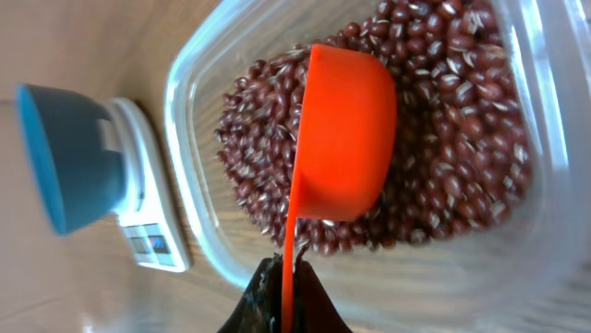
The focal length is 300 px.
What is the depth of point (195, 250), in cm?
33.2
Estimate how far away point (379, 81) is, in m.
0.100
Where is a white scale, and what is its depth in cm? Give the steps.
Location: (149, 221)
Opposite edges: (113, 99), (161, 269)
Span in pixels = √((161 - 113)² + (269 - 99)²) = 177 px
Physical span ≈ 21.4 cm
Distance = focal length · physical span / span in pixels = 300 · 21.4 / 177 = 36.3 cm
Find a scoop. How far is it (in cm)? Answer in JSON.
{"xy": [347, 120], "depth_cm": 9.4}
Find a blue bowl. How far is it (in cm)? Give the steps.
Location: (66, 123)
Opposite edges: (57, 88), (94, 221)
Span in pixels = √((94 - 57)² + (221 - 88)²) = 138 px
Physical span ≈ 14.0 cm
Distance = focal length · physical span / span in pixels = 300 · 14.0 / 138 = 30.4 cm
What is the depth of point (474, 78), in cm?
9.5
